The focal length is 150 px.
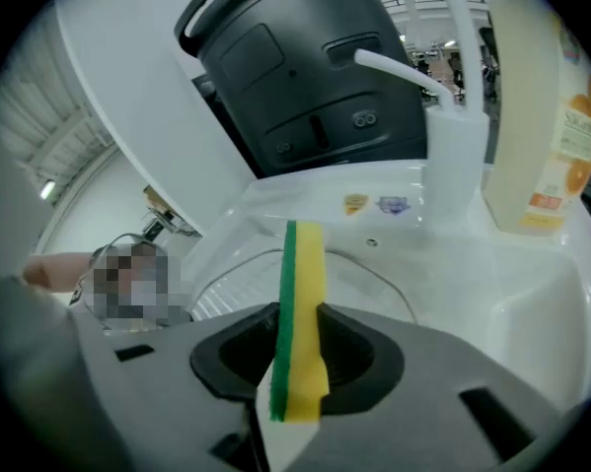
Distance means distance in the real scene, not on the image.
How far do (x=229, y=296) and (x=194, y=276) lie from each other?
102mm

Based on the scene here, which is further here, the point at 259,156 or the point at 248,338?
the point at 259,156

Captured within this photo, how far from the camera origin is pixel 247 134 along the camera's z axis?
41.3 cm

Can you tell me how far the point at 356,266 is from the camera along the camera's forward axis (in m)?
0.24

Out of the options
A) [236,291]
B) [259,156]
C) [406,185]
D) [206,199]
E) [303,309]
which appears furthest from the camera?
[259,156]

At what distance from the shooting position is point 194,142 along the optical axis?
309 millimetres

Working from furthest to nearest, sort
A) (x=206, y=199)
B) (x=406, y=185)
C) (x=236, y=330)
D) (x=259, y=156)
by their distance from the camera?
(x=259, y=156) → (x=206, y=199) → (x=406, y=185) → (x=236, y=330)

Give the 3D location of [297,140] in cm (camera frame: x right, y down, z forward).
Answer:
(0.5, -26.5, 36.8)

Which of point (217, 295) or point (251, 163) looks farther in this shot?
point (251, 163)

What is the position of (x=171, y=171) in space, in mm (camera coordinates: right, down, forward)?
(-305, -154, 284)

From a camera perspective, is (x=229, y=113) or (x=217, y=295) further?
(x=229, y=113)

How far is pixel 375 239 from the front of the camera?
18.8 centimetres

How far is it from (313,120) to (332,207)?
25.6 cm

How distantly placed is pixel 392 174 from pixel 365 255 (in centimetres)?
13.0

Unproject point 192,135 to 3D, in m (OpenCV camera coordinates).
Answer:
(-0.272, -0.263, 0.300)

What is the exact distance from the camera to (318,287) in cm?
10.6

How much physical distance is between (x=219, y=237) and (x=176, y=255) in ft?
1.35

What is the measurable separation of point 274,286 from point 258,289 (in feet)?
0.10

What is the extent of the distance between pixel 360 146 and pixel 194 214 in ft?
1.52

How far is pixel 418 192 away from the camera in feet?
0.53

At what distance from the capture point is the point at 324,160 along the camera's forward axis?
1.267 ft

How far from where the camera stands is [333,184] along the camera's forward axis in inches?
9.98

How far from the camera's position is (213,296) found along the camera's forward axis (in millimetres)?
265
